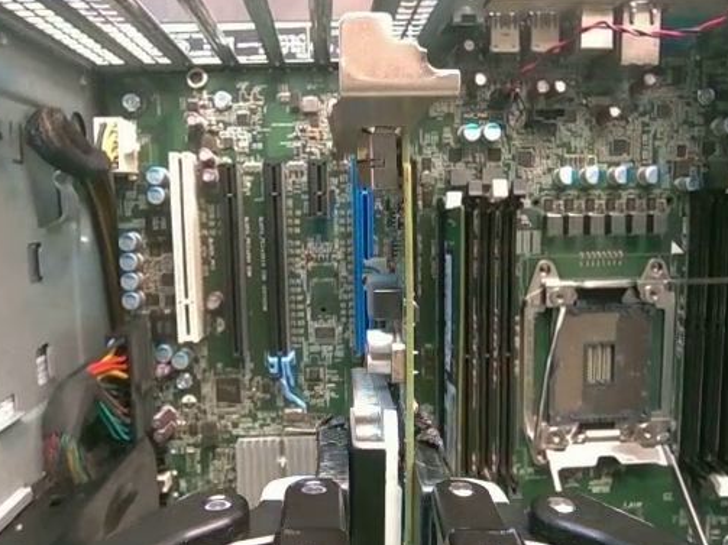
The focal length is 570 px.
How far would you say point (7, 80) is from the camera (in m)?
0.188

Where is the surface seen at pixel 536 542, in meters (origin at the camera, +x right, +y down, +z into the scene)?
(0.029, 0.046, 0.096)

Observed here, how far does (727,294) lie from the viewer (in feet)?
0.923

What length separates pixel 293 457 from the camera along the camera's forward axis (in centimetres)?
27.5

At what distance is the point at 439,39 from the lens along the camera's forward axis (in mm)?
254

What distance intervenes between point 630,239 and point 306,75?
0.568 ft

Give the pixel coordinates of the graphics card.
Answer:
[387, 350]

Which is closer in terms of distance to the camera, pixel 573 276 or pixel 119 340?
pixel 119 340

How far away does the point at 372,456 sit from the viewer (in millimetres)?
124

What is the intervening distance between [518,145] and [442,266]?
0.068 metres

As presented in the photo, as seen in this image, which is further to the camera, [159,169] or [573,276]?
[573,276]

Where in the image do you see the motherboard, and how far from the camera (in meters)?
[277,279], 0.263 meters

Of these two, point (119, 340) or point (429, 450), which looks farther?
point (119, 340)

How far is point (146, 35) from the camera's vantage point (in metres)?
0.206

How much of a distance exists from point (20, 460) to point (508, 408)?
0.208m

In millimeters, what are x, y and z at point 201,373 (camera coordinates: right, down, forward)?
(-78, 49, 271)

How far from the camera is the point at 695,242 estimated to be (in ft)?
0.911

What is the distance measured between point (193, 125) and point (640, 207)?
0.213 meters

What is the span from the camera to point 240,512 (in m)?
0.096
